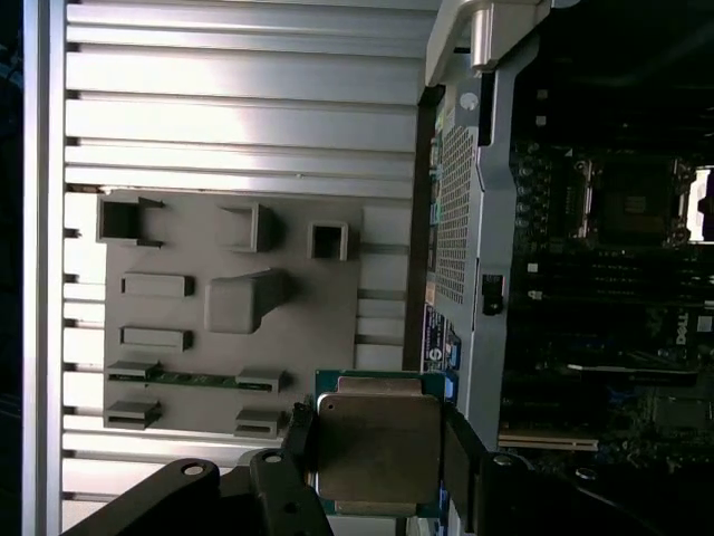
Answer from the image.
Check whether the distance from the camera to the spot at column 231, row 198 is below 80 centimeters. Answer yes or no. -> Yes
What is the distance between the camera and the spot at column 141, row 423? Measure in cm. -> 36.4
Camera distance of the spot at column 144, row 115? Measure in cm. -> 37.7
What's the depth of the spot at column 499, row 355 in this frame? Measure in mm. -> 214
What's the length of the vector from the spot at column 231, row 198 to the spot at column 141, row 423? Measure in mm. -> 202
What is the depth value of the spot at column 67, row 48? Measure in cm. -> 37.6
